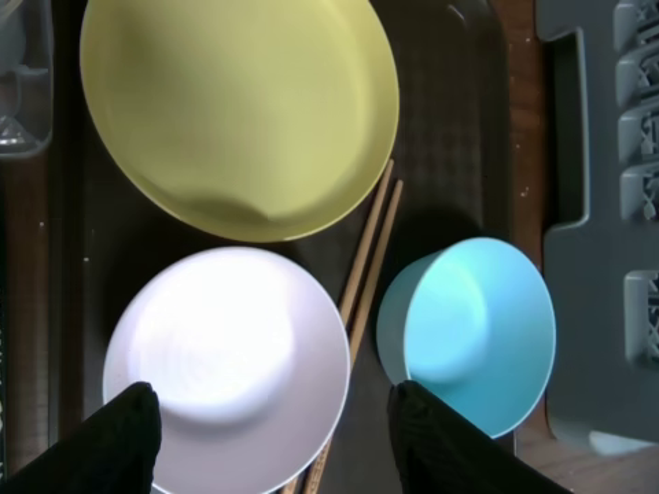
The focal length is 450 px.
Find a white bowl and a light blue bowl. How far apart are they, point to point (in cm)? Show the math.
White bowl: pixel (229, 335), depth ~ 25.1 cm
Light blue bowl: pixel (467, 313), depth ~ 31.5 cm
Gap in the image plane ~ 16.2 cm
Depth gap = 31.5 - 25.1 = 6.4 cm
Distance = sqrt(gap in the image plane**2 + depth gap**2) = sqrt(16.2**2 + 6.4**2) = 17.4 cm
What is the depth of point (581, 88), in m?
0.329
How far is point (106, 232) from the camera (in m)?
0.234
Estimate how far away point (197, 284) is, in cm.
23.5
